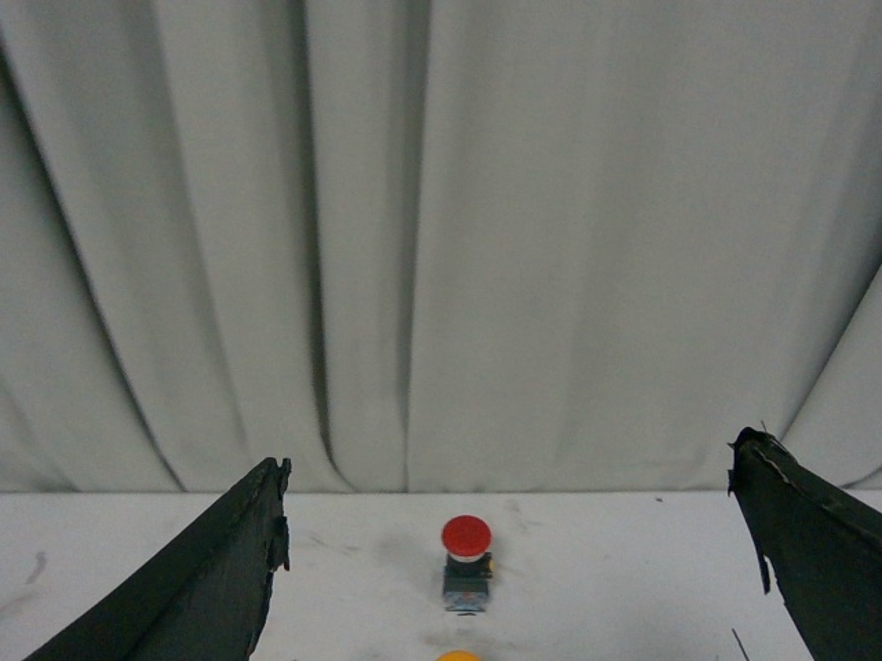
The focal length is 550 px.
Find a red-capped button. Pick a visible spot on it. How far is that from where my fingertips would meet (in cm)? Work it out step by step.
Where the fingertips would meet: pixel (485, 460), depth ≈ 10.0 cm
Red-capped button: pixel (466, 536), depth ≈ 41.4 cm
Forward = object depth - fingertip depth = 41.4 - 10.0 = 31.4 cm
Right of the fingertips ≈ 1.0 cm
Down from the fingertips ≈ 12.8 cm
Total distance = sqrt(forward^2 + right^2 + down^2) = sqrt(31.4^2 + 1.0^2 + 12.8^2) = 33.9 cm
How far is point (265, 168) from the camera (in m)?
0.35
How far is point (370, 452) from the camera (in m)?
0.51
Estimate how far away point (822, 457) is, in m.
0.51
